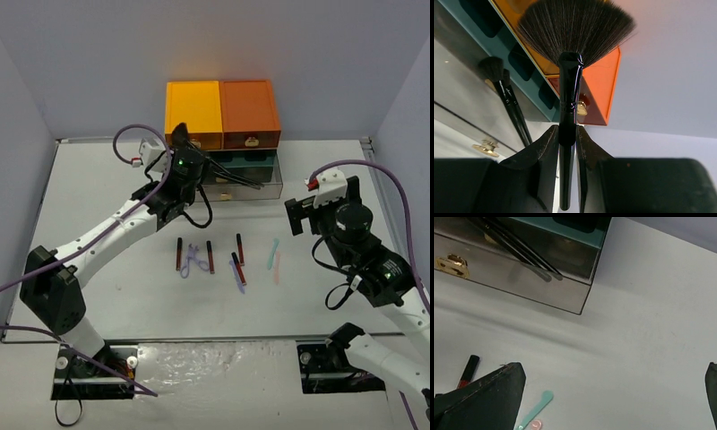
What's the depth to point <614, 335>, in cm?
Point <614, 335> sits about 50.9 centimeters away.
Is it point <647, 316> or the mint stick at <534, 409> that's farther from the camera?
Point <647, 316> lies farther out.
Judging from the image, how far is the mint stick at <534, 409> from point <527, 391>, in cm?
I get 2.8 centimeters.
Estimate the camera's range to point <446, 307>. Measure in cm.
Around 48.2 centimeters.
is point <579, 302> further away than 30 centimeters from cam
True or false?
True
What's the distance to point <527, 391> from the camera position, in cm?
Close to 44.3 centimeters.
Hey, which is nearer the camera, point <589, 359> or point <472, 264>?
Point <472, 264> is in front.
